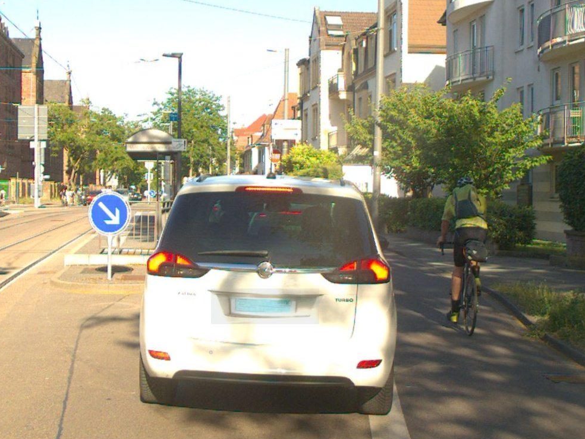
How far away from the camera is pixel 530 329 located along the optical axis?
38.3ft

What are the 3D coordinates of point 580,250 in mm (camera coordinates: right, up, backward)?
(5625, -578, -19291)

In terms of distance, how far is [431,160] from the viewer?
31.0 meters

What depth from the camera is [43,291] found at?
14.2 m

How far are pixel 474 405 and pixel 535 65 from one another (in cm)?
2631

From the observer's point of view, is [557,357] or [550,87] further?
[550,87]

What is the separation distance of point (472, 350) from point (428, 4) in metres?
42.3

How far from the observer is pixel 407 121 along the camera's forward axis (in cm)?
3045

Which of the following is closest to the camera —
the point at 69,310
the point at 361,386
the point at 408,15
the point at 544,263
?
the point at 361,386

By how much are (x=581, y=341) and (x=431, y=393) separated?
10.3 feet

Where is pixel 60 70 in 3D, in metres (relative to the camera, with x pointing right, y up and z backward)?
(-8.25, 5.05, -33.57)

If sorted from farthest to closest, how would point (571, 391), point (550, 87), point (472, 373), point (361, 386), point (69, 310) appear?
point (550, 87)
point (69, 310)
point (472, 373)
point (571, 391)
point (361, 386)

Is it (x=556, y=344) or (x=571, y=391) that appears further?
(x=556, y=344)

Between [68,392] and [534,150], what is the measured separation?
26.9 m

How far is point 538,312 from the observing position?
12.5 m

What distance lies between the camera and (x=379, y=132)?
34.9 m

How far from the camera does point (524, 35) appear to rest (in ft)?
112

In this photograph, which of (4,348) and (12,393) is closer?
(12,393)

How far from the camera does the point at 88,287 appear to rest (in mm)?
14271

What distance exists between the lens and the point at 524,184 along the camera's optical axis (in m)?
33.2

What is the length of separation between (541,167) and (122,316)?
22.5m

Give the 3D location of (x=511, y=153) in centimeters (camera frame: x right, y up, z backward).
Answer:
(645, 186, -2888)

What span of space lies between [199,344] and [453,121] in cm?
2407
